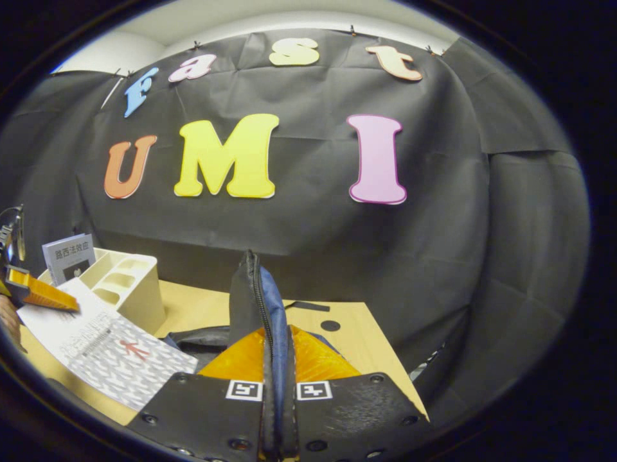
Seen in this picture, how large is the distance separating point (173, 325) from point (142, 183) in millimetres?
606

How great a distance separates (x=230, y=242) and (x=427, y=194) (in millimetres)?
614

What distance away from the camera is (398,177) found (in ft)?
1.760

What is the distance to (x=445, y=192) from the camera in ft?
1.782

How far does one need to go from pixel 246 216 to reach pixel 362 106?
547mm

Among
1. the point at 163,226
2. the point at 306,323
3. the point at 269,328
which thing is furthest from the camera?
the point at 163,226

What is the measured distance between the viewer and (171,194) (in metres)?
0.604

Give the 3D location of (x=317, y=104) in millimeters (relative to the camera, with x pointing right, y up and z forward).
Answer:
(49, 461, 563)

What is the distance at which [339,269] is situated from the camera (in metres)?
0.624

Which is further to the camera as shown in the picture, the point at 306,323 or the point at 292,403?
the point at 306,323

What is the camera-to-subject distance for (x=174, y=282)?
642 millimetres

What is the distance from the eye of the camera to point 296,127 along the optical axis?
1.866 ft

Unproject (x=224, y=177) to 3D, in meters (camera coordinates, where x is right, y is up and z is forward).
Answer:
(-0.250, 0.194, 0.596)

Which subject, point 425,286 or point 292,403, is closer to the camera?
point 292,403

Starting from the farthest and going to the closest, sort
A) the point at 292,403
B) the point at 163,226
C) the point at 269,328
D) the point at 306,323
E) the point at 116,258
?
the point at 163,226 → the point at 306,323 → the point at 116,258 → the point at 269,328 → the point at 292,403

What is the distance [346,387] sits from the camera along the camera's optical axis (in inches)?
2.34

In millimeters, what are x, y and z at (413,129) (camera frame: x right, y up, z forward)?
(336, 359, 522)

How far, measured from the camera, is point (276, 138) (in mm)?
573

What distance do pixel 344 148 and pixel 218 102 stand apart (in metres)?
0.480

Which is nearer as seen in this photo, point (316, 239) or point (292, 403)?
point (292, 403)

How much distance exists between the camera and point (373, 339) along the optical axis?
1.567ft

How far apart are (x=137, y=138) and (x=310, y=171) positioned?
2.497 feet

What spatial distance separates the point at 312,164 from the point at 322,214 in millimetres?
163
